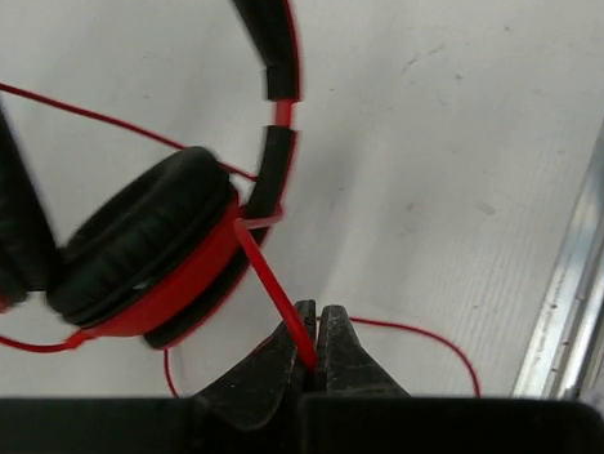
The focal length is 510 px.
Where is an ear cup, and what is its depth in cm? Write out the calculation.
Location: (150, 227)
Edge pixels: (55, 309), (221, 166)
Apparent span = √((221 − 55)² + (309 − 166)²) = 219 px
Real span ≈ 7.7 cm
Distance = focal length × real span / apparent span = 510 × 7.7 / 219 = 17.9 cm
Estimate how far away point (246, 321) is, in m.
0.35
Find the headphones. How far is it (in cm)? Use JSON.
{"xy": [152, 263], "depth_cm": 17.2}
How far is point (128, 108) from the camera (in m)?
0.37
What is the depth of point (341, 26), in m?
0.37
